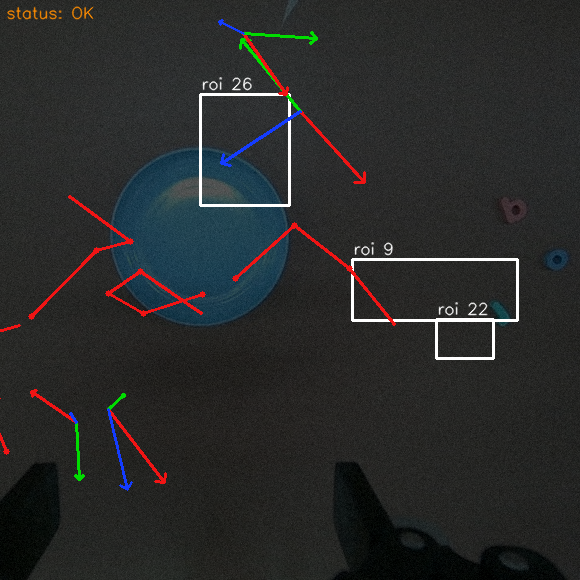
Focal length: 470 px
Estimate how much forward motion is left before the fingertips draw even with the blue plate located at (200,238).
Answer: Approx. 383 millimetres
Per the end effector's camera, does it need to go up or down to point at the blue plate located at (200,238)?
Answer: Up
